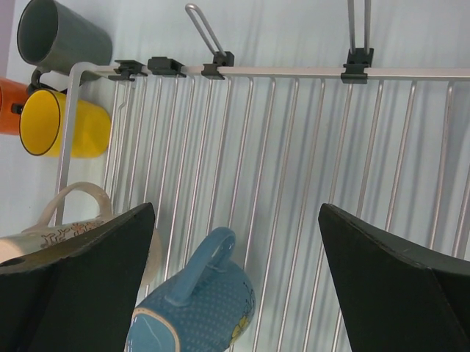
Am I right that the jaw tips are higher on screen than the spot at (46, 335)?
yes

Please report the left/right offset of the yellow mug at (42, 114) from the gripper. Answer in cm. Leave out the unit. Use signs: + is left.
26.1

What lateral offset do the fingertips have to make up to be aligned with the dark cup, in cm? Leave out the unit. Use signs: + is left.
22.6

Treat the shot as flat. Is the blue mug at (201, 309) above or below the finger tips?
below

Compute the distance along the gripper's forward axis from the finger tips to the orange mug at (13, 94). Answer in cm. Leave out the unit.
27.8

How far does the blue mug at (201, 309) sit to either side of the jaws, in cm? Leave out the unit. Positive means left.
2.7

